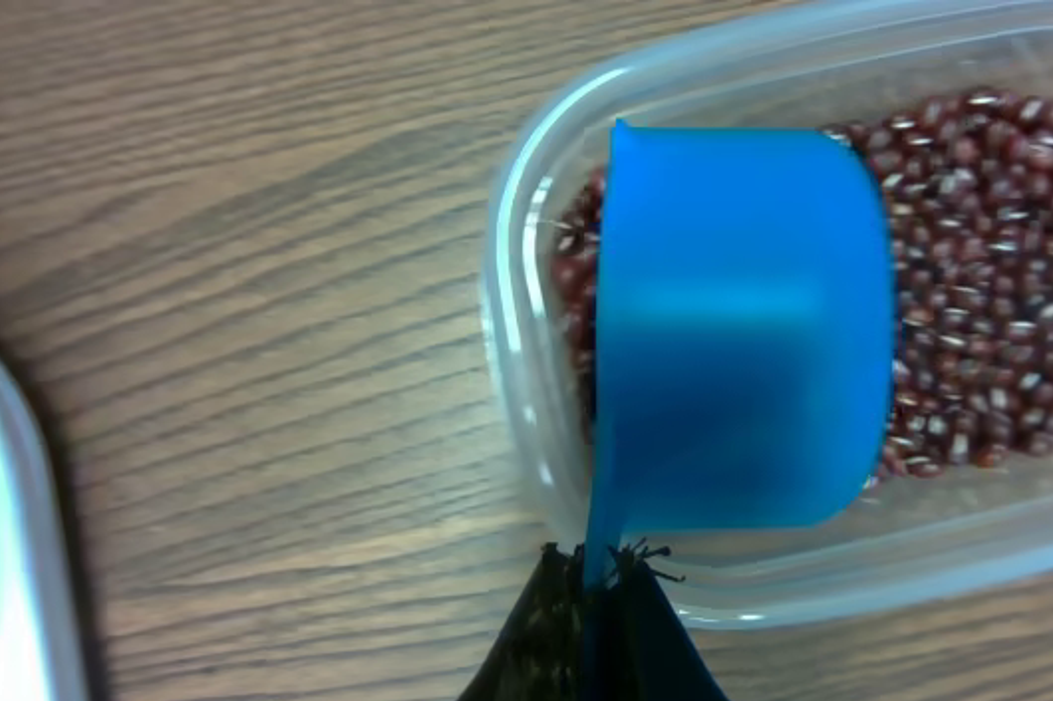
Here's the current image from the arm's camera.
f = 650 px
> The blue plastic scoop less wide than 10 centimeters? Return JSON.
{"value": true}
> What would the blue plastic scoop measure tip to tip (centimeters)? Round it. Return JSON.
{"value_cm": 7}
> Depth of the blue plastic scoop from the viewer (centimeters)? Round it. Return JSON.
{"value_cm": 10}
